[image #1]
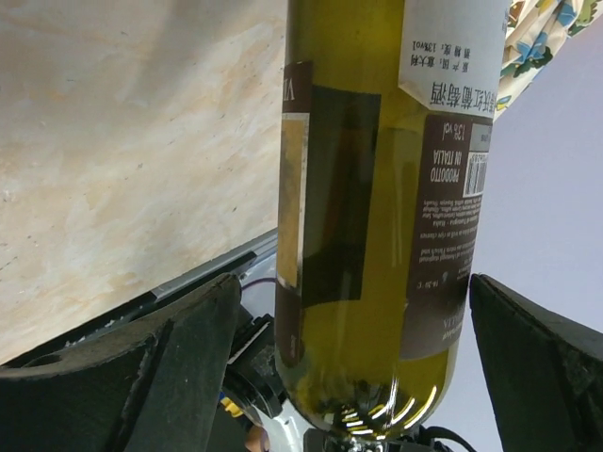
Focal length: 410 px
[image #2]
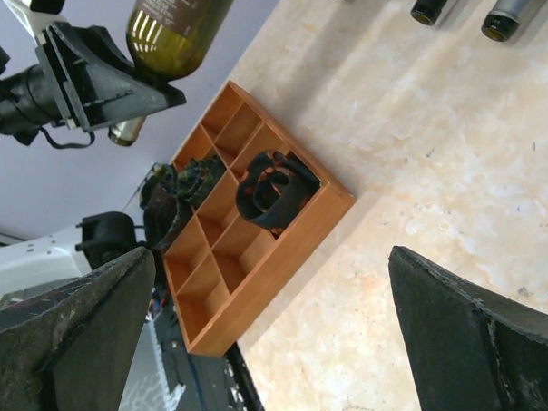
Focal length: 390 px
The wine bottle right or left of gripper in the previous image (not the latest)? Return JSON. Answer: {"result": "right"}
